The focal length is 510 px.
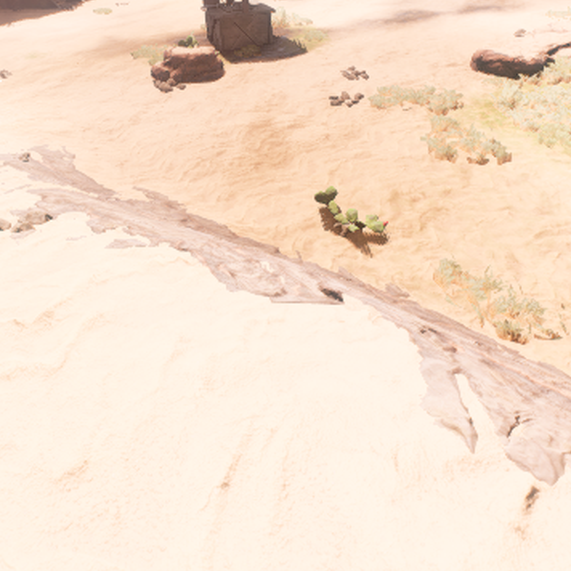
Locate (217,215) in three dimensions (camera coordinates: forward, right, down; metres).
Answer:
(5.93, -0.82, -0.84)

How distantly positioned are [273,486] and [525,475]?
516 mm

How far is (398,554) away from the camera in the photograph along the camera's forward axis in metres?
1.06

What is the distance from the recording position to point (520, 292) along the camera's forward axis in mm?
5224

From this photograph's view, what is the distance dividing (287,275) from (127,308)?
0.90 meters

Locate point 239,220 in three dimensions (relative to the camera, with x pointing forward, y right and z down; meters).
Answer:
(5.94, -0.55, -0.79)

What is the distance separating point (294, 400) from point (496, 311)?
3.91 meters

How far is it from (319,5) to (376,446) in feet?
52.8

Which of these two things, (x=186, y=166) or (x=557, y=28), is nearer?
(x=186, y=166)

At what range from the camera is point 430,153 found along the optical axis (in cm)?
734

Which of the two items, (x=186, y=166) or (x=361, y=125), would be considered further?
(x=361, y=125)

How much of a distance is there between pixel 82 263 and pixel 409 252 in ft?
14.0

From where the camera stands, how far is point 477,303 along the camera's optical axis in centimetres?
490

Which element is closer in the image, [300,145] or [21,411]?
[21,411]

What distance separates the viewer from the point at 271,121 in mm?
8298

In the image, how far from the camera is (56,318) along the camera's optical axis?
4.98 ft

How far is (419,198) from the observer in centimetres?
648

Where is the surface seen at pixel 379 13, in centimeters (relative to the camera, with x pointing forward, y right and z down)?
(1384, 261, -763)

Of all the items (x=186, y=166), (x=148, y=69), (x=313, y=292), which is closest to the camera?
(x=313, y=292)

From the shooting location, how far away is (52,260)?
1955 mm

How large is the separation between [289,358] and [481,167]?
248 inches

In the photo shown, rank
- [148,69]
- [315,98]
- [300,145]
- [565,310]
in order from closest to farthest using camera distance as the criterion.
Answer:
[565,310], [300,145], [315,98], [148,69]

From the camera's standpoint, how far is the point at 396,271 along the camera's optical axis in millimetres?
5388
